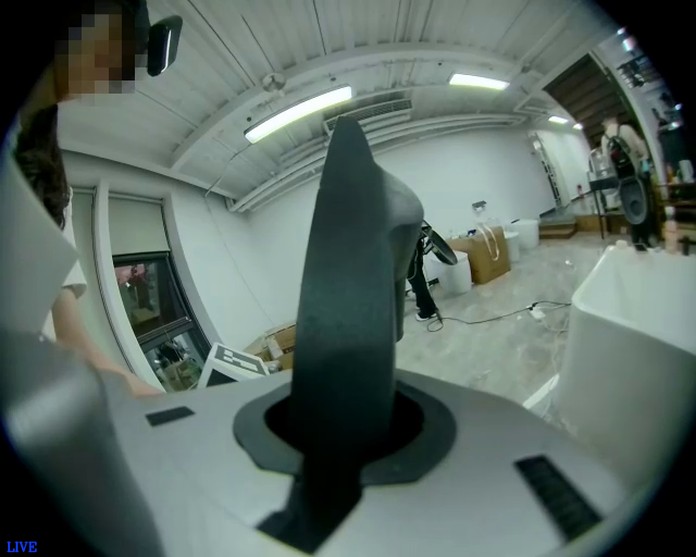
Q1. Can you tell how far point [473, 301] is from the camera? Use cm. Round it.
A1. 159 centimetres

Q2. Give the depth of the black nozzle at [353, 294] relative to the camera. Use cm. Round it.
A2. 6 centimetres

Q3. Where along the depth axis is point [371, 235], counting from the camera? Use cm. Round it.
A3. 6 centimetres

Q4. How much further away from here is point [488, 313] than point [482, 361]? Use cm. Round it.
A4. 40 centimetres

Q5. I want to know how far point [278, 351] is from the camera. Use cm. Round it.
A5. 124 centimetres

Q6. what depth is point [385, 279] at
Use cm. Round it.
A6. 6 centimetres

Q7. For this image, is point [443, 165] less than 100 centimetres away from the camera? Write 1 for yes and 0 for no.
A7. 0

